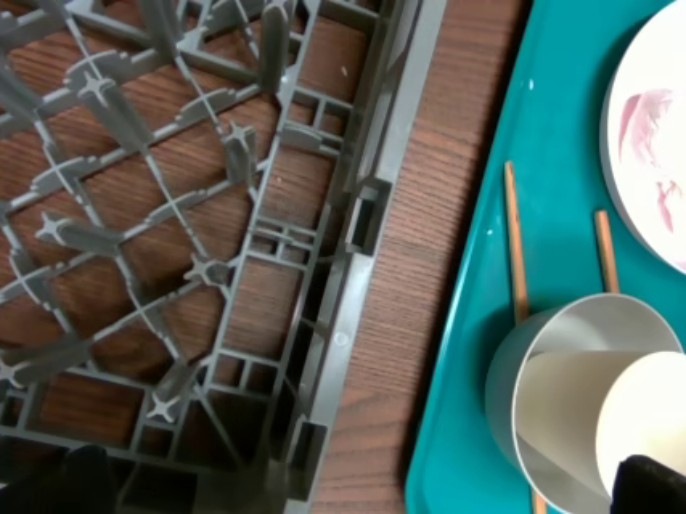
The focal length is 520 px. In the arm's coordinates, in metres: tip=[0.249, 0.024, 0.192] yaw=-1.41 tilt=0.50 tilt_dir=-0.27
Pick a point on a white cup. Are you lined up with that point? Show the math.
White cup: at (662, 426)
Spot straight below the gripper: (299, 373)
Offset right in the image ≈ 0.162 m
Offset up in the image ≈ -0.026 m
Image right, in the arm's axes = (cos(yaw), sin(yaw)) = (cos(-1.41), sin(-1.41)) = (0.160, -0.987)
Image up, in the arm's axes = (-sin(yaw), cos(yaw)) = (0.987, 0.160)
Move = offset right × image right + offset up × image up = 0.162 × (0.160, -0.987) + (-0.026) × (0.987, 0.160) = (0.000, -0.164) m
Goal = tip + move = (0.249, 0.024) + (0.000, -0.164) = (0.249, -0.140) m
Length of the move = √(0.000² + (-0.164)²) = 0.164 m
Lined up (within 0.02 m)? 0.164 ≥ 0.02, so no
